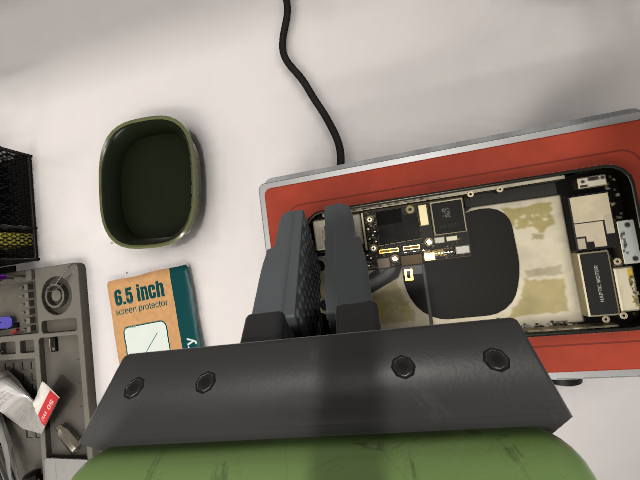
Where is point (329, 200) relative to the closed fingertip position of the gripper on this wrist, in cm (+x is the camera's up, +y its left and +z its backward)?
(2.1, -0.4, -2.2)

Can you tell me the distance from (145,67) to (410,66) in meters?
0.244

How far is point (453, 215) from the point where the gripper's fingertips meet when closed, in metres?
0.063

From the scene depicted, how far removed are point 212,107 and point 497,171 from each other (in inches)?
9.20

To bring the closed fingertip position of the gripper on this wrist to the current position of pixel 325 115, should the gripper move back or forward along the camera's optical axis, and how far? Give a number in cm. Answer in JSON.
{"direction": "forward", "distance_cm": 9.7}

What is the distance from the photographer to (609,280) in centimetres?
12.2

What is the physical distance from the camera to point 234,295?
247mm

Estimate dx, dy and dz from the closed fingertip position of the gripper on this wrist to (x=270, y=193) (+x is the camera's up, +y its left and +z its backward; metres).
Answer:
(0.026, 0.029, -0.029)

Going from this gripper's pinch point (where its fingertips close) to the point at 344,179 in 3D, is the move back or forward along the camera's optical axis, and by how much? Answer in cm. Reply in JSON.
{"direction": "forward", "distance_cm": 2.1}

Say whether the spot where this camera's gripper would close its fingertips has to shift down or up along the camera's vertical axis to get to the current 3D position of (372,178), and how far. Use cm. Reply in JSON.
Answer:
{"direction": "up", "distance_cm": 3.2}

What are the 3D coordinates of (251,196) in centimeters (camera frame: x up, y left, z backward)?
(3.7, 5.9, -24.6)

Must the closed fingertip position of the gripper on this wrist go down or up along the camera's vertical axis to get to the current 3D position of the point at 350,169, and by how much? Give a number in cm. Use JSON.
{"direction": "up", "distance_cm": 3.8}

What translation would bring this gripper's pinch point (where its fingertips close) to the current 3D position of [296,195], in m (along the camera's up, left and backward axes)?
(0.024, 0.014, -0.026)

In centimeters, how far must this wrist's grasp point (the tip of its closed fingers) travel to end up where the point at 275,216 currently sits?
4.1

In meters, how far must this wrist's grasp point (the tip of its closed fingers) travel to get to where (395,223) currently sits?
0.038

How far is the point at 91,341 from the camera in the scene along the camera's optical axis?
0.903 feet

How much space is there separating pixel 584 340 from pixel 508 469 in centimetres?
12.3

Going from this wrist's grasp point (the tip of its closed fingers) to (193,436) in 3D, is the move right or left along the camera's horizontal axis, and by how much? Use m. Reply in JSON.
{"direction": "left", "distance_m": 0.026}

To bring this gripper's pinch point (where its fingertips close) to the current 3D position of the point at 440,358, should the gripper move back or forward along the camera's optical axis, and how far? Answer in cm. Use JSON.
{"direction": "back", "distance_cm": 7.3}

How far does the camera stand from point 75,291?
0.891ft
